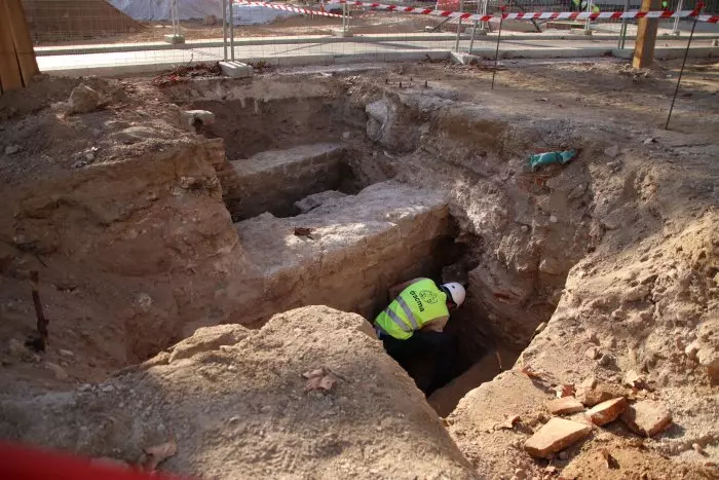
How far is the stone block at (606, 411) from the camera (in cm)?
362.5
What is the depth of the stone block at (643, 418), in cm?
356.6
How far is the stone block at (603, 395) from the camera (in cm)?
381.6
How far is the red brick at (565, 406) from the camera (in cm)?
377.5
